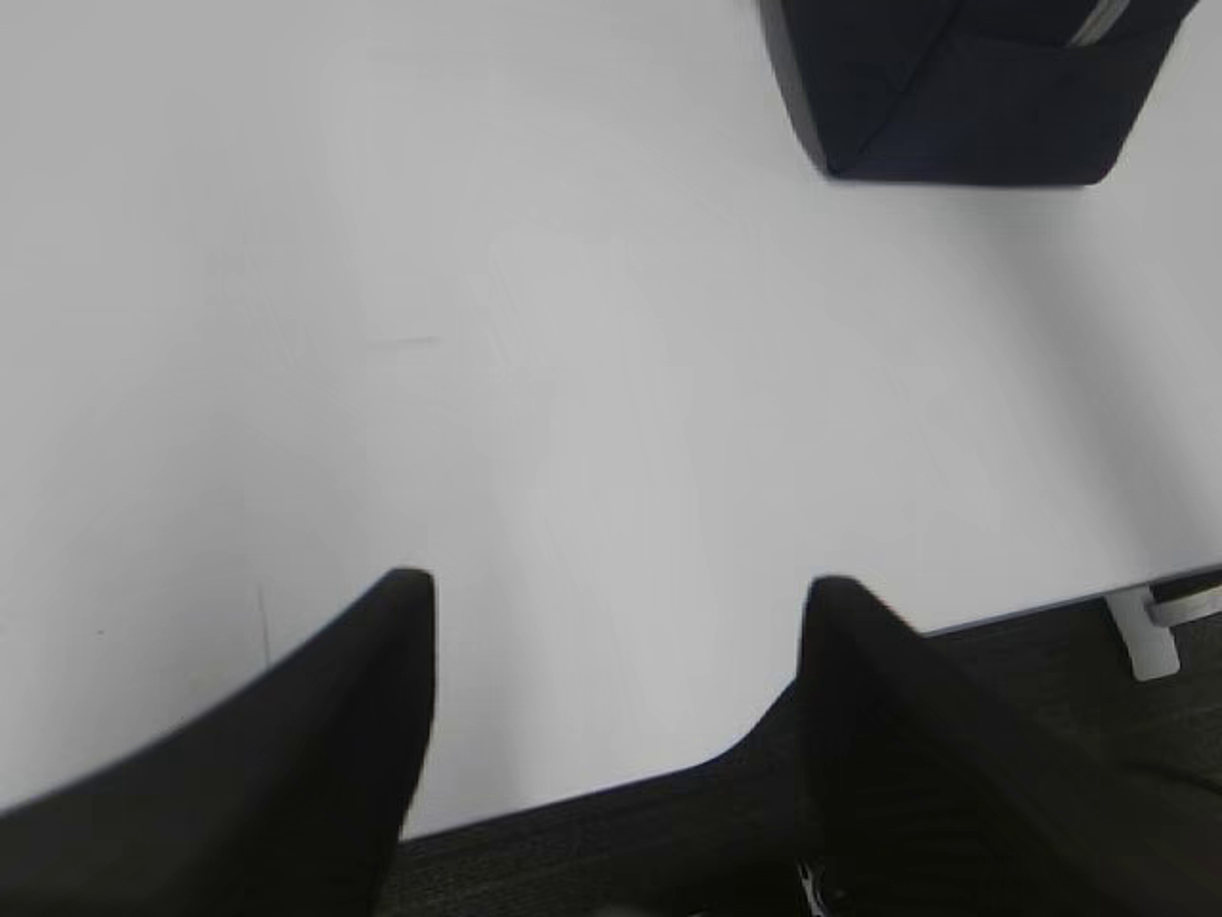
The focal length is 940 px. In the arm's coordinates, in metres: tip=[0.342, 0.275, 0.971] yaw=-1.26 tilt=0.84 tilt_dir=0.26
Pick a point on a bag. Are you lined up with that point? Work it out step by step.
Bag: pixel (927, 90)
Where the gripper would land if it went straight down: (562, 883)
Error right in the picture ≈ 0.130 m
Error up in the picture ≈ 0.267 m
Picture right, in the arm's axes = (cos(yaw), sin(yaw)) = (cos(-1.26), sin(-1.26)) = (0.306, -0.952)
Picture up, in the arm's axes = (-sin(yaw), cos(yaw)) = (0.952, 0.306)
Move = error right · picture right + error up · picture up = 0.130 · (0.306, -0.952) + 0.267 · (0.952, 0.306) = (0.294, -0.042) m
Goal = tip + move = (0.342, 0.275) + (0.294, -0.042) = (0.636, 0.233) m
Distance to move = √(0.294² + (-0.042)²) = 0.297 m
Lined up (within 0.02 m)? 0.297 ≥ 0.02, so no
